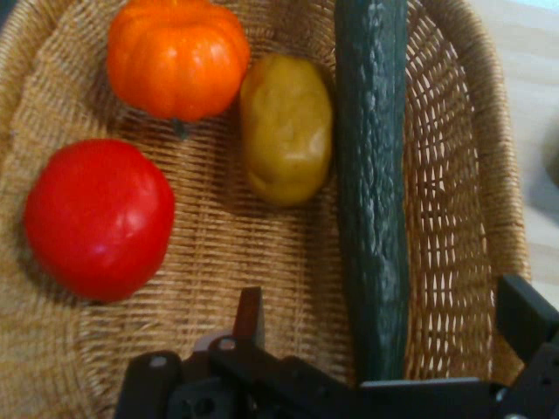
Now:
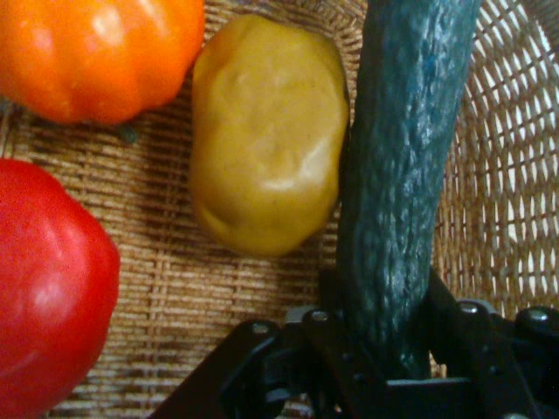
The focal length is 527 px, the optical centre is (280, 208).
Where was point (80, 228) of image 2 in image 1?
[152, 177]
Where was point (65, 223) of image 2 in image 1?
[144, 174]
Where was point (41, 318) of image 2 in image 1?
[131, 225]
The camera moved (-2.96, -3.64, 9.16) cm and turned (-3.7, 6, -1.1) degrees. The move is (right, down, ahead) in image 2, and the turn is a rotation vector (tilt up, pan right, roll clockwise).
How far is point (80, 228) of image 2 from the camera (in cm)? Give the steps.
In image 1: (152, 177)
Lens distortion: small
With the camera's turn undone = (152, 177) rotated by (3.7, -6, 1.1) degrees = (92, 138)
Disparity in y = 138 − 228 = -90 px
Pixels from centre = 138 − 208 = -70 px
Depth = (focal length × move down − pixels from centre × move ahead) / disparity = (527 × (-3.64) − (-70) × 9.16) / (-90) = (-1918.28 − (-641.2)) / (-90) = -1277.08 / (-90) = 14.2 cm
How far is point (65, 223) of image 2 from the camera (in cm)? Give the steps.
In image 1: (144, 174)
Lens distortion: small
With the camera's turn undone = (144, 174) rotated by (3.7, -6, 1.1) degrees = (83, 135)
Disparity in y = 135 − 223 = -88 px
Pixels from centre = 135 − 208 = -73 px
Depth = (focal length × move down − pixels from centre × move ahead) / disparity = (527 × (-3.64) − (-73) × 9.16) / (-88) = (-1918.28 − (-668.68)) / (-88) = -1249.6 / (-88) = 14.2 cm
